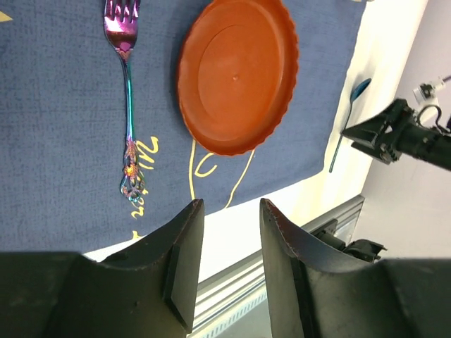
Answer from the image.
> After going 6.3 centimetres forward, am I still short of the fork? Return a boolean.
true
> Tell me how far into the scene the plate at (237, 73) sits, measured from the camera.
30.6 centimetres
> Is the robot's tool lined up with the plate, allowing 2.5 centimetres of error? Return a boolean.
false
